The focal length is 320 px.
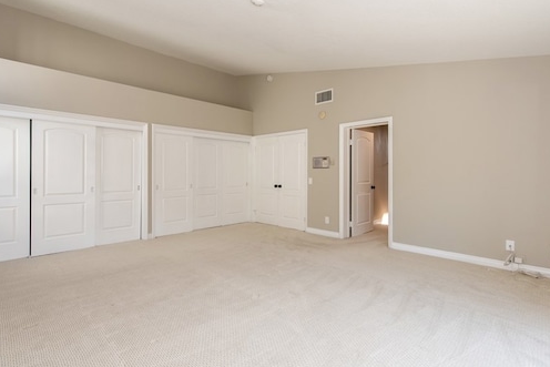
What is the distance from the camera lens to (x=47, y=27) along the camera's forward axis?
4794mm

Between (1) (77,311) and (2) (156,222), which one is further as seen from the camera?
(2) (156,222)

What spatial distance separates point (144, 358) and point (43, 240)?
3509 mm

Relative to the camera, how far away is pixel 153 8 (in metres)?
3.87

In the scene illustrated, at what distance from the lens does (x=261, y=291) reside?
3.27 metres

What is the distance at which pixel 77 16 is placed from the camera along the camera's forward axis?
4516mm

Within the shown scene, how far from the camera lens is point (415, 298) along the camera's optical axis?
3075 millimetres

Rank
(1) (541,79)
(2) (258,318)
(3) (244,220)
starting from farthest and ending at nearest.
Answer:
(3) (244,220) > (1) (541,79) > (2) (258,318)

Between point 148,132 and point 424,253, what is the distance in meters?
4.89

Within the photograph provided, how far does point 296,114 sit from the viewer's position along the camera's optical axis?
6.39 meters

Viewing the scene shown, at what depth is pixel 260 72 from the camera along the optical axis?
6.76m

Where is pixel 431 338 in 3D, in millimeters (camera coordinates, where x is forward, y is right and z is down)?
(2349, 1140, 1122)

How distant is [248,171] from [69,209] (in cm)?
363

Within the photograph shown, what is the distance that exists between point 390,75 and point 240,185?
12.8 feet

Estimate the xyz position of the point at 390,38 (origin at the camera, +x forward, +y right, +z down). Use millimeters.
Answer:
(3807, 1420, -1783)

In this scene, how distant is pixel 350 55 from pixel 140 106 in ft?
11.8

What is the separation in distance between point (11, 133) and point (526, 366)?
585 centimetres

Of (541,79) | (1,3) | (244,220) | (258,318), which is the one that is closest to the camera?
(258,318)

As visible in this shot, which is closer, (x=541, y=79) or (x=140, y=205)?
(x=541, y=79)

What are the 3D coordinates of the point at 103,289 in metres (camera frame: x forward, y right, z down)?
(3.30, -1.74, 1.07)

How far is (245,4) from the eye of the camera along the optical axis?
3.42 meters

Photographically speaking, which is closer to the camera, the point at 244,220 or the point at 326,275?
the point at 326,275

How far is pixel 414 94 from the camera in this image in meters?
4.70
